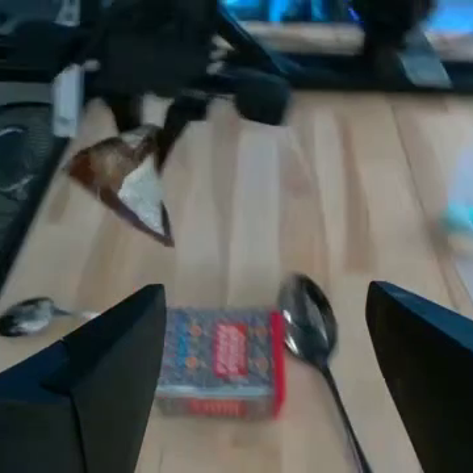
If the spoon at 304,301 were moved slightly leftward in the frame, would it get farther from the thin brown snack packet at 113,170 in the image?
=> No
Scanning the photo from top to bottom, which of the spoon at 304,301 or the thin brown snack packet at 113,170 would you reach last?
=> The spoon
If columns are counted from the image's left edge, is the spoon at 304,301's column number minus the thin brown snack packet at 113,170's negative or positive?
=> Positive
